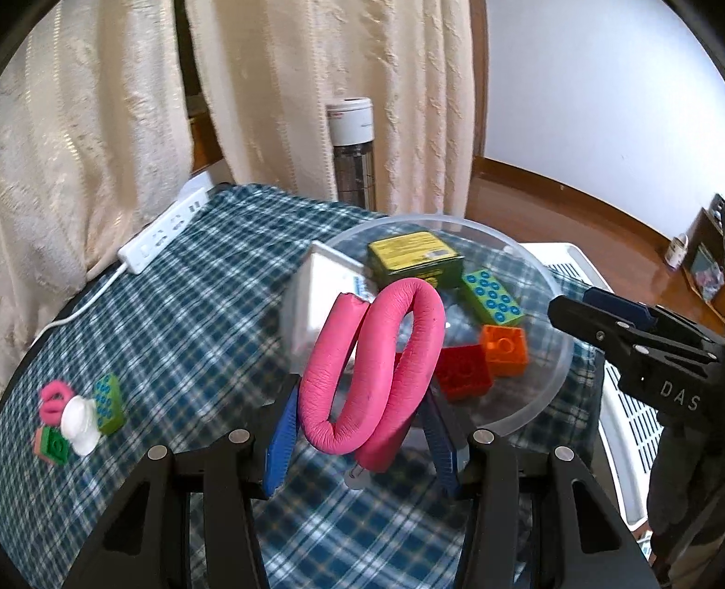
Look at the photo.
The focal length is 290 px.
the depth at the surface at 326,210? (in inches)
=> 14.7 inches
How far is the surface at 589,338 located from the surface at 532,367? (in inches)
=> 3.5 inches
What's the depth of the surface at 563,255 in this frame? (in inches)
=> 18.9 inches
Range to the surface at 424,265? (in inches)
=> 8.6 inches
At what distance from the camera does the surface at 430,334 appear? (in inches)
=> 4.1 inches
The surface at 401,310 is how far from the camera? (in inches)
=> 4.3 inches
Say the depth of the surface at 589,338. (in inches)
=> 4.3 inches
